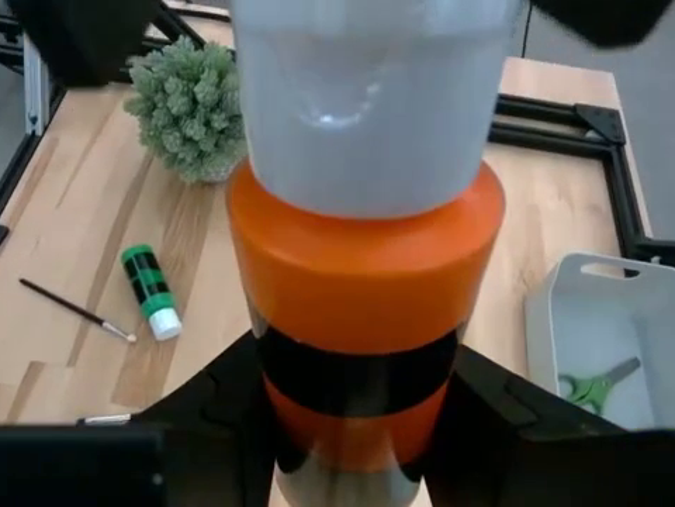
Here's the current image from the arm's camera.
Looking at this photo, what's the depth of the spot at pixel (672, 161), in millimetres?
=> approx. 1892 mm
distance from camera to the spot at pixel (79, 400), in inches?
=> approx. 16.0 in
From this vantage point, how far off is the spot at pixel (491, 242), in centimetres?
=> approx. 5.6 cm
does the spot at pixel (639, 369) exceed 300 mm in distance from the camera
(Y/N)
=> Y
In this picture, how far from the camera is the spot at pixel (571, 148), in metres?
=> approx. 0.635 m
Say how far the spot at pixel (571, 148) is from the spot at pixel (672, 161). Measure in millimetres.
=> approx. 1621 mm
